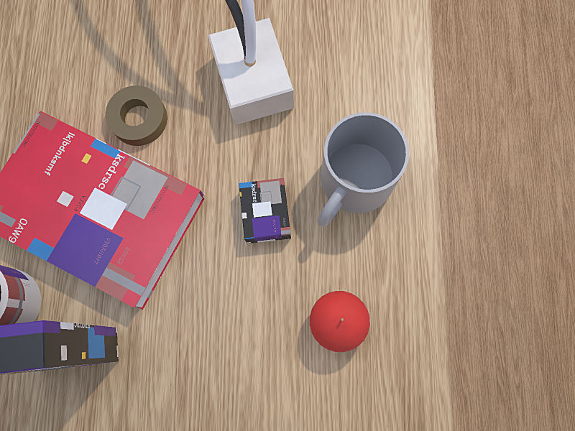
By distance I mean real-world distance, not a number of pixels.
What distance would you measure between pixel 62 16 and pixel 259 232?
36.2 cm

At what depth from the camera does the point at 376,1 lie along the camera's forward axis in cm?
66.9

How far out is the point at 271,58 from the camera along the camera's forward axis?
601mm

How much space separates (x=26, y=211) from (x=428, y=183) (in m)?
0.430

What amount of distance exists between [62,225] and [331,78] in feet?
1.101

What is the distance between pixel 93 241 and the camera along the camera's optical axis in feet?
1.900

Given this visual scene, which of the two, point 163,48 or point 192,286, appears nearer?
point 192,286

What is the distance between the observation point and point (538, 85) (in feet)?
5.360

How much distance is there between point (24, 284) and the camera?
1.852 feet

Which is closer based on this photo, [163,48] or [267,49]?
[267,49]

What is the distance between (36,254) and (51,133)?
0.132 meters

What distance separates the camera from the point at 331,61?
65.3cm

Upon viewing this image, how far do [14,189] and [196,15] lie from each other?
28.7 cm

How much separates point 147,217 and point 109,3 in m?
0.281

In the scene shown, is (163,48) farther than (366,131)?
Yes

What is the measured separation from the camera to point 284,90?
0.592 metres

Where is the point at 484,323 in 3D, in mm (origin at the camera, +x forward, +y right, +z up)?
(1485, 518, -285)

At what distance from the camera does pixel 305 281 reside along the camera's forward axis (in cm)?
59.7

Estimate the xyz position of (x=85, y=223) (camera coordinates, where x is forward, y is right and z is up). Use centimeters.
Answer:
(58.3, -20.9, -0.8)

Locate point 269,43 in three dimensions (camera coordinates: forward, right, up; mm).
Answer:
(605, -19, 185)

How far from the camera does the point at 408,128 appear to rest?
633 millimetres
